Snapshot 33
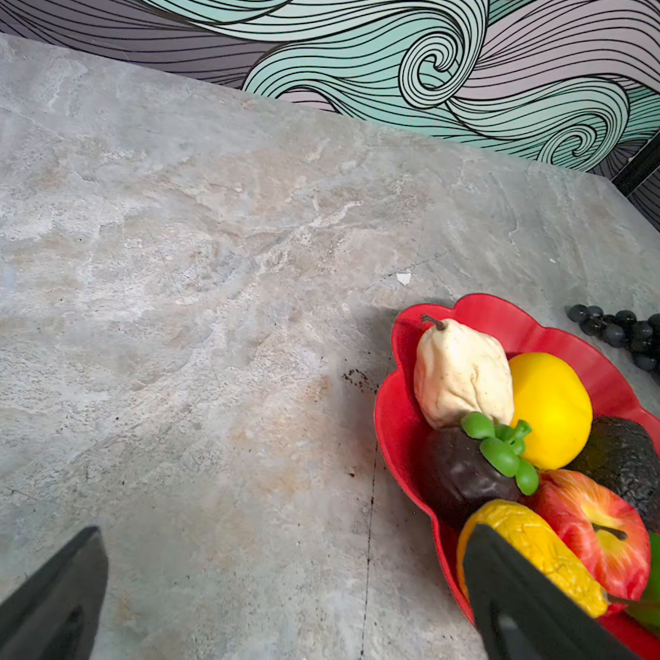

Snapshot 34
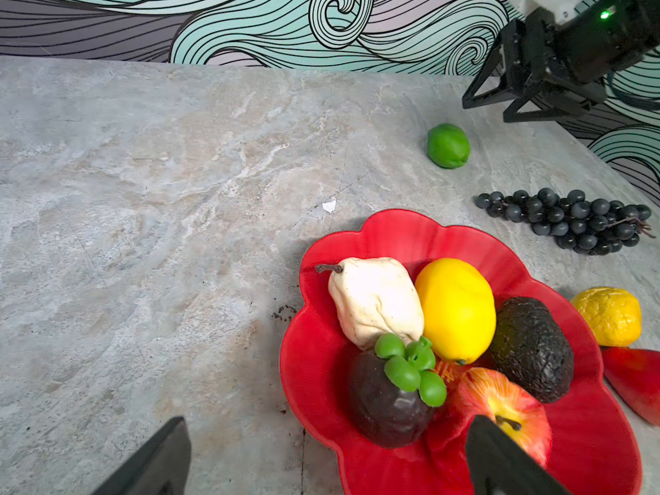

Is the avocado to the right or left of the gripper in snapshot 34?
right

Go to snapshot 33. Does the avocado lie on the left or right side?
right

